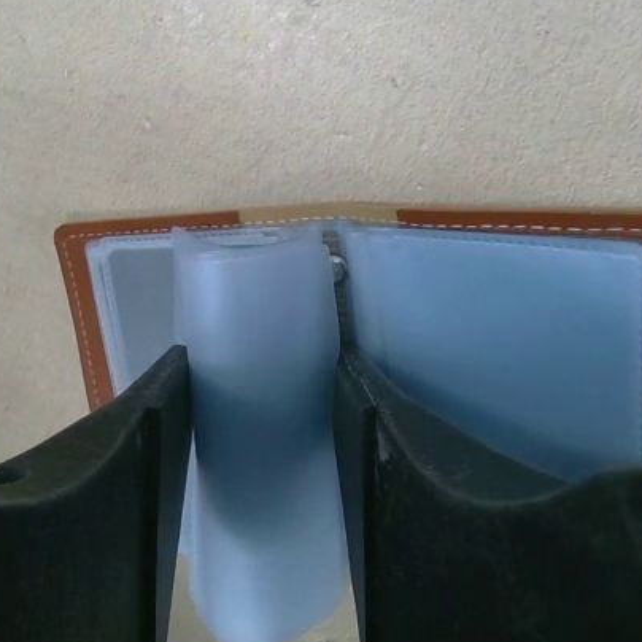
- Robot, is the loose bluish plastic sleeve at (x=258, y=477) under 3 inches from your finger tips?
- yes
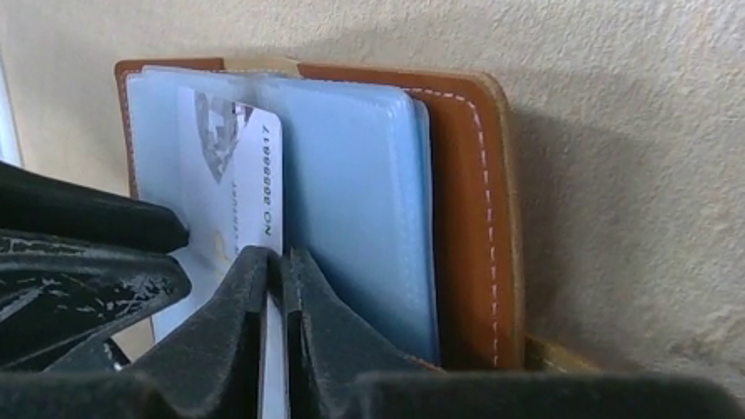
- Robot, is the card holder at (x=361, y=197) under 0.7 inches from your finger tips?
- no
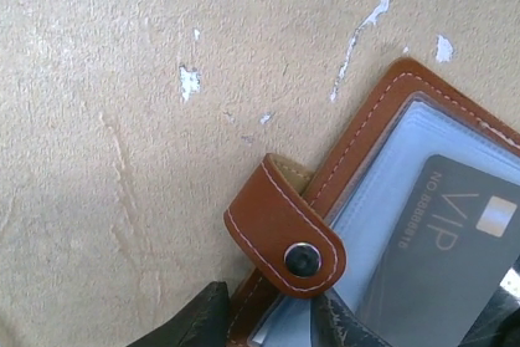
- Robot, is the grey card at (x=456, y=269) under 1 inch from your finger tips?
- no
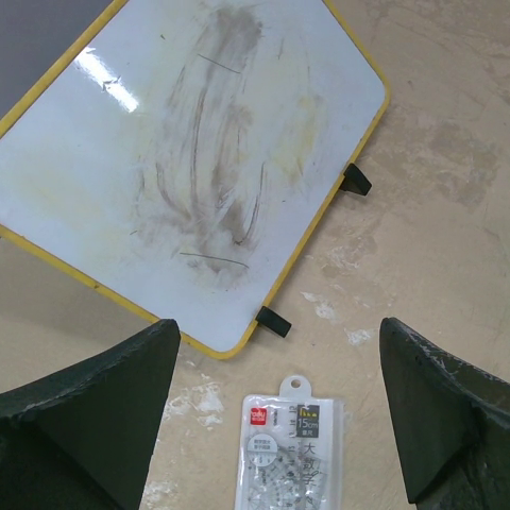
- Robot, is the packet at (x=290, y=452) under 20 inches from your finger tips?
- yes
